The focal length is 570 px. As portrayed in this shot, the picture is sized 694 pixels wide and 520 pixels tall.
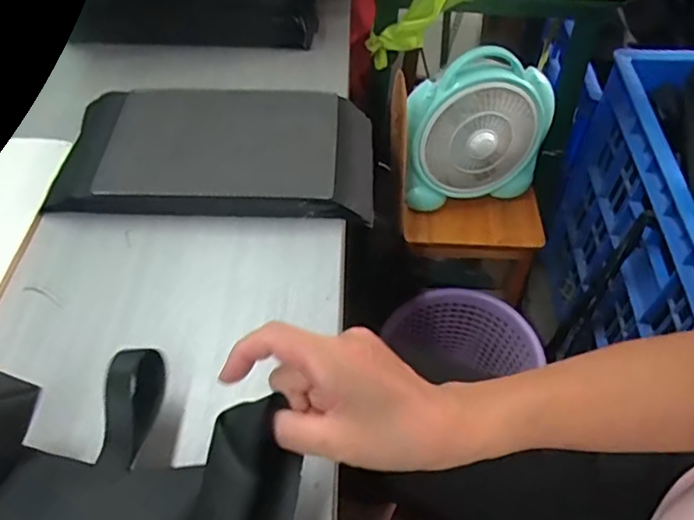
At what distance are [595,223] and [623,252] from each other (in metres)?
0.18

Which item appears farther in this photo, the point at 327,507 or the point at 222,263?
the point at 222,263

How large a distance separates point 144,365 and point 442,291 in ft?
2.32

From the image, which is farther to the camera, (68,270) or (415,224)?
(415,224)

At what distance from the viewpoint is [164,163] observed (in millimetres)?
521

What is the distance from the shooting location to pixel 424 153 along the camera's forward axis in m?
0.89

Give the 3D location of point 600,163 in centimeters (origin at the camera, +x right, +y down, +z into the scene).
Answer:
(44.2, -16.8, 100.4)

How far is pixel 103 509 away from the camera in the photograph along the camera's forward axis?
32.9cm

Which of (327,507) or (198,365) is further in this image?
(198,365)

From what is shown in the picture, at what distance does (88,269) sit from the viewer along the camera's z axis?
1.637 feet

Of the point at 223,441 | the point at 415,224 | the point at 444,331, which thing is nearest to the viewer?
the point at 223,441

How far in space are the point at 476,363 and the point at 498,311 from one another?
10.4 cm

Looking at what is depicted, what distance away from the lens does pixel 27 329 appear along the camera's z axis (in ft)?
1.52

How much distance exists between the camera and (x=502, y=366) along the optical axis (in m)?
1.01

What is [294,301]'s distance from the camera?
1.589 ft

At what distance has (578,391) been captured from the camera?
1.156 ft

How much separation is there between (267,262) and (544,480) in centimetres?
28.8

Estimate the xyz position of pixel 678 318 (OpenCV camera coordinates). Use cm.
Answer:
(44.2, 7.9, 76.8)

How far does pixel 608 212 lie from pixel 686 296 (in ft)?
0.91

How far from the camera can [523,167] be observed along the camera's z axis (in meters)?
0.92

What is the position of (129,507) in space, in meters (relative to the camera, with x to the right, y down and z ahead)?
(-0.126, 0.144, 0.334)

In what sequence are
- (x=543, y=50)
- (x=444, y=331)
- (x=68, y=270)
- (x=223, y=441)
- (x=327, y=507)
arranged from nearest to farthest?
(x=223, y=441) → (x=327, y=507) → (x=68, y=270) → (x=444, y=331) → (x=543, y=50)

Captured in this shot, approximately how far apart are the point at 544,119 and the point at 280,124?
49.4 centimetres
